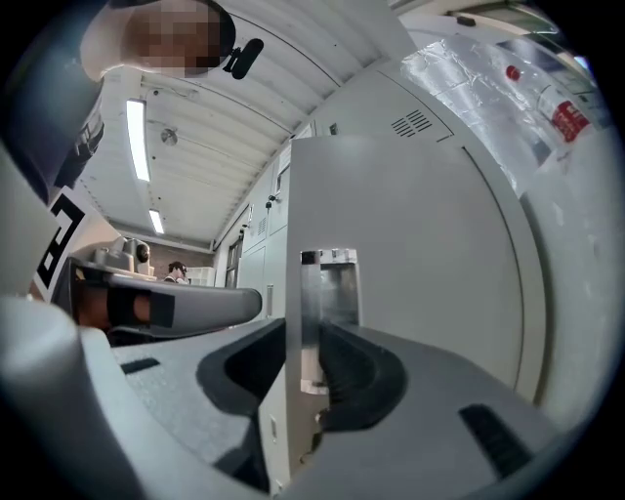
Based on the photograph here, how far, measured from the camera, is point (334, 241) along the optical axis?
0.123 metres

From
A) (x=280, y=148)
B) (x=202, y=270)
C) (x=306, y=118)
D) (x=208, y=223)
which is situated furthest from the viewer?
(x=202, y=270)

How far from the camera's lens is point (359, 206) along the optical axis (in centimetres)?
12.6

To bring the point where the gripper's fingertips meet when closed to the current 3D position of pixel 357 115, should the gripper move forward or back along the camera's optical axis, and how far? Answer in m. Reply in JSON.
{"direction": "forward", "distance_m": 0.190}

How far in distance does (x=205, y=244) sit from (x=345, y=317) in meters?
5.077

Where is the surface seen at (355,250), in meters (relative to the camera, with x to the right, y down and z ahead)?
(0.042, 0.002, 0.118)

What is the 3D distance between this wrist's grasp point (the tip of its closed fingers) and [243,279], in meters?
0.632

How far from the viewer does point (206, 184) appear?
2.081 m

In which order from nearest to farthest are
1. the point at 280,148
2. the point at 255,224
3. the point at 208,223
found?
1. the point at 255,224
2. the point at 280,148
3. the point at 208,223

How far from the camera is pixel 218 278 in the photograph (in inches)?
143.63

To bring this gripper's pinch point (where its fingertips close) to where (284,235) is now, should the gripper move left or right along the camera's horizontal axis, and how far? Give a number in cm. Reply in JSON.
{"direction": "left", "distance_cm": 5.8}

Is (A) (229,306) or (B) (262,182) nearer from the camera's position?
(A) (229,306)

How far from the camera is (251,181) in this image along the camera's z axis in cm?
215.9

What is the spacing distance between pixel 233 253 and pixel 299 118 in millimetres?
3428

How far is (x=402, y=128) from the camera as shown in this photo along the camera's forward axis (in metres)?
0.204

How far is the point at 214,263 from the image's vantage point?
406.9cm

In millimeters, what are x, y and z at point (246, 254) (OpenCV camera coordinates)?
(-292, 30, 696)

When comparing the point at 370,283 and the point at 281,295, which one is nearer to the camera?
the point at 370,283

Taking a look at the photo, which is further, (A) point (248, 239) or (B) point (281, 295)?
(A) point (248, 239)

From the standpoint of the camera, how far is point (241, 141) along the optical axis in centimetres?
147.8

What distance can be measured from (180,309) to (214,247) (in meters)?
4.859

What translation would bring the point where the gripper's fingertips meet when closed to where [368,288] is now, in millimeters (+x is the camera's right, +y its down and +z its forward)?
(57, -21, 4)

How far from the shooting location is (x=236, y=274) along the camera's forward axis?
10.315 feet

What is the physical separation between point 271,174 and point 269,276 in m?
0.494

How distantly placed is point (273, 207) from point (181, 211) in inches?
135.64

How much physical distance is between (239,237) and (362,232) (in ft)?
12.626

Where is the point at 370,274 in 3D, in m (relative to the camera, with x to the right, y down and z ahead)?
(0.053, 0.022, 0.113)
